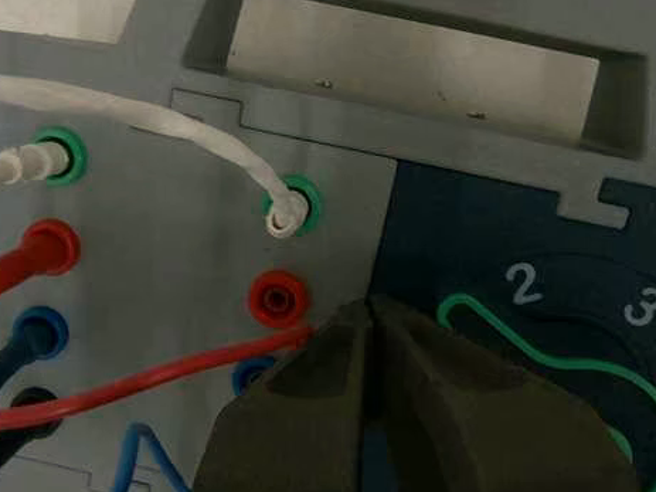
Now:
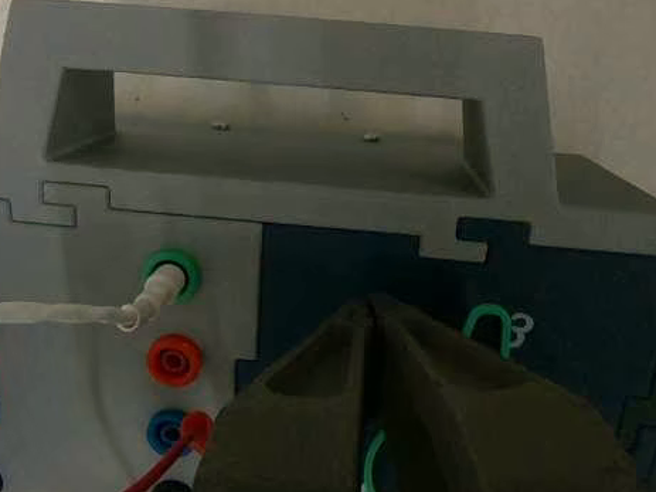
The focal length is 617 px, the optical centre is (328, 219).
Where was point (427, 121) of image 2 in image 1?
[526, 109]
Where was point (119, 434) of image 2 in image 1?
[200, 376]
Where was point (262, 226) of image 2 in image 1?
[397, 163]
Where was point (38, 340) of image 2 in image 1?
[133, 262]
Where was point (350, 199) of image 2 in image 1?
[495, 144]
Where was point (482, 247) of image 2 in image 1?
[623, 212]
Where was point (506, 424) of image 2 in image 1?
on the gripper
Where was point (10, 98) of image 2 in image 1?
out of view
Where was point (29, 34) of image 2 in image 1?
out of view
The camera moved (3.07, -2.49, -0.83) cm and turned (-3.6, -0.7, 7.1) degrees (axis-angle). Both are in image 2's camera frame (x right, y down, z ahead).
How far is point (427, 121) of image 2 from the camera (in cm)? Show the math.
Same point in image 1: (526, 109)
Lens distortion: small
With the camera's turn undone = (526, 109) rotated by (3.6, 0.7, -7.1) degrees = (519, 43)
Shift in x = 519 - 427 = 92 px
Pixels from centre = 519 - 328 = 191 px
Depth = (focal length * move right - pixels from centre * move ahead) / shift = (617 * 3.07 - 191 * (-0.83)) / 92 = (1894.19 - (-158.53)) / 92 = 2052.72 / 92 = 22.3 cm
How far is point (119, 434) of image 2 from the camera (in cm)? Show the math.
Same point in image 1: (200, 376)
Lens distortion: small
With the camera's turn undone = (200, 376) rotated by (3.6, 0.7, -7.1) degrees = (227, 349)
Shift in x = 227 - 119 = 108 px
Pixels from centre = 227 - 328 = -101 px
Depth = (focal length * move right - pixels from centre * move ahead) / shift = (617 * 3.07 - (-101) * (-0.83)) / 108 = (1894.19 - 83.83) / 108 = 1810.36 / 108 = 16.8 cm
